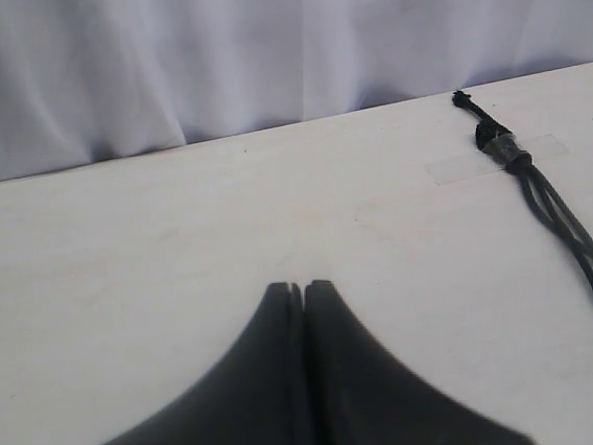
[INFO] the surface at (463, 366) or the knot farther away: the knot
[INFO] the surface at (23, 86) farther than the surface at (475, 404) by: 0.094 metres
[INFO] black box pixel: not in view
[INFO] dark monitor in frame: false
